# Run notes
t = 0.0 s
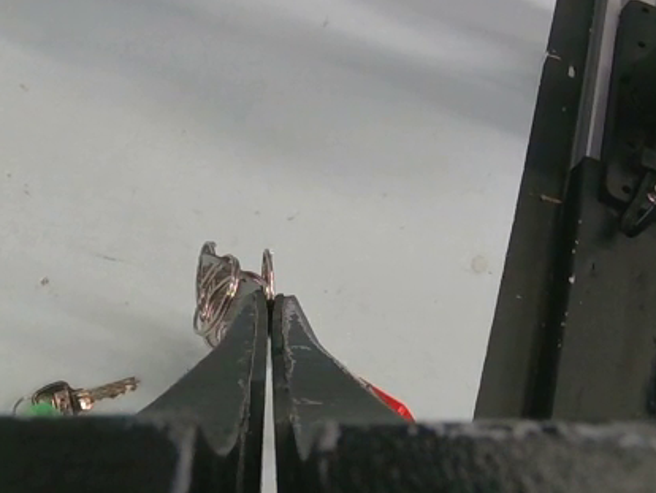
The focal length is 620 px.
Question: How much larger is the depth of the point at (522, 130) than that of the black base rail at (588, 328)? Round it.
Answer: It's 6 centimetres deeper.

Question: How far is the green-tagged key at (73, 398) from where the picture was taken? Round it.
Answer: Somewhere near 30 centimetres.

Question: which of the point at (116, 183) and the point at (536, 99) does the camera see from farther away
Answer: I think the point at (536, 99).

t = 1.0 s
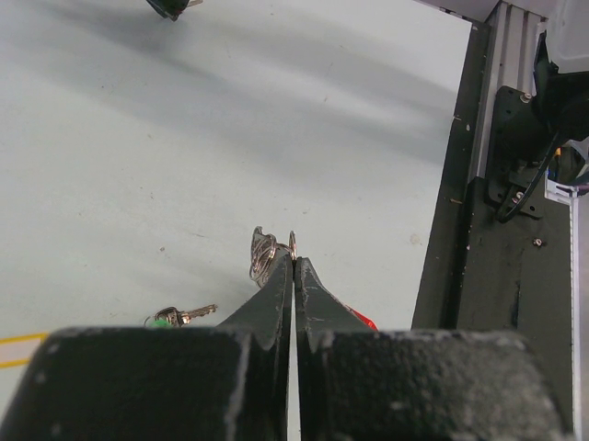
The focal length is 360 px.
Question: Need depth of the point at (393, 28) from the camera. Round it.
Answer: The point at (393, 28) sits about 53 centimetres away.

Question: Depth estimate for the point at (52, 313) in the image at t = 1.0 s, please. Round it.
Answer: Depth: 30 centimetres.

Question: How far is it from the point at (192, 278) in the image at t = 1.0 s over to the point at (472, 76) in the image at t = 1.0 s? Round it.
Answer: Best guess: 48 centimetres.

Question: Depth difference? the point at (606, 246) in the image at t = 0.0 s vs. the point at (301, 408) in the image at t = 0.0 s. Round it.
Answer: About 33 centimetres further away.

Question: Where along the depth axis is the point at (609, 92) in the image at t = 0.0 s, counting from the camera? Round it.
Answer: Its depth is about 48 centimetres.

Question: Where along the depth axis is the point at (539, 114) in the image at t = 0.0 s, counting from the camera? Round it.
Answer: Roughly 47 centimetres from the viewpoint.

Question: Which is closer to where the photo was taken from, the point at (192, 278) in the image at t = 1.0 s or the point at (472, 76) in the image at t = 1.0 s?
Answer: The point at (192, 278) in the image at t = 1.0 s is closer.

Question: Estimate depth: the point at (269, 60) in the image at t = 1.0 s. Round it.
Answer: Approximately 46 centimetres.

